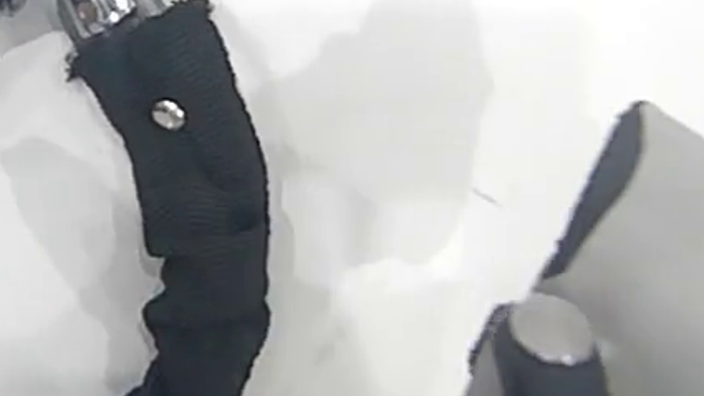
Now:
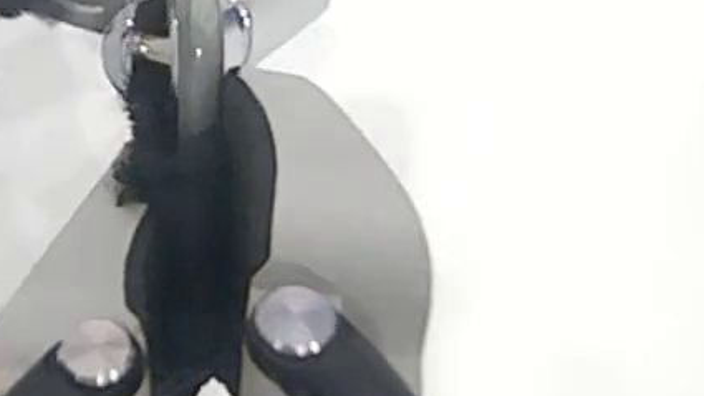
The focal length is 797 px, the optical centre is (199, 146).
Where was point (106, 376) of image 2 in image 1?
moved
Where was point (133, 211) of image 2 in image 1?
moved
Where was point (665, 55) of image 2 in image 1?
out of view
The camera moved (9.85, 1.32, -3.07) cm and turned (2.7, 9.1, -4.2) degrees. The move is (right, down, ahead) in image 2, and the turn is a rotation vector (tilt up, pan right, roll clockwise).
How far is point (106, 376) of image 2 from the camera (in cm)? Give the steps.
Same point in image 1: it moved, so can't triangulate
Depth by eye ≈ 8.2 cm
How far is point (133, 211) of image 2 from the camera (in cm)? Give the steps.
Same point in image 1: it moved, so can't triangulate
Depth by eye ≈ 10.9 cm
